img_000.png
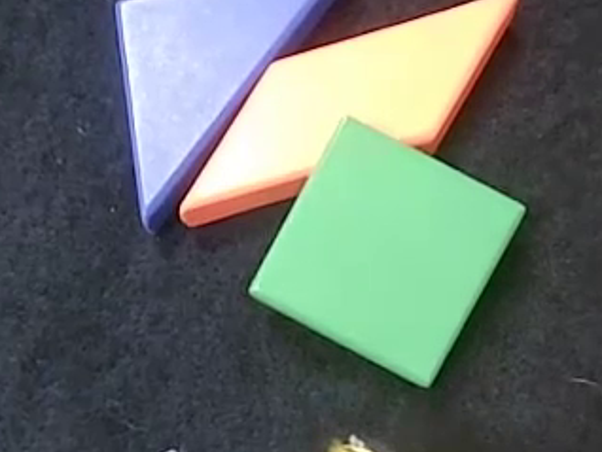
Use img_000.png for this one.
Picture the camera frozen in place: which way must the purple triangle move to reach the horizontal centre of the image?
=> Right
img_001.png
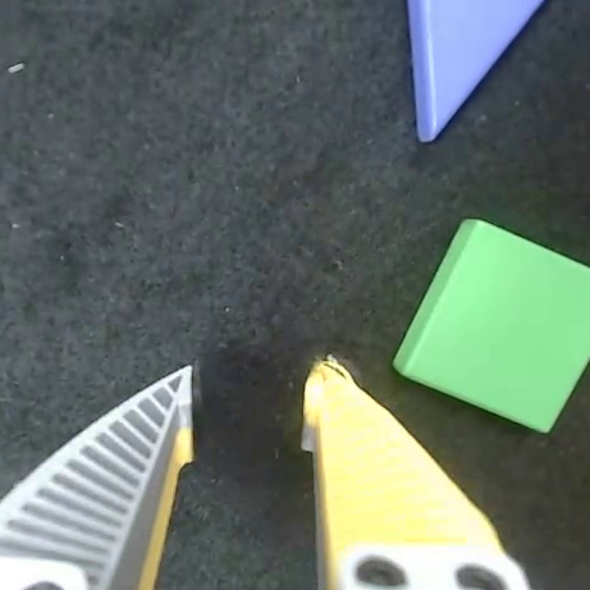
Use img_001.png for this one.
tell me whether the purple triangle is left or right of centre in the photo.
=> Right
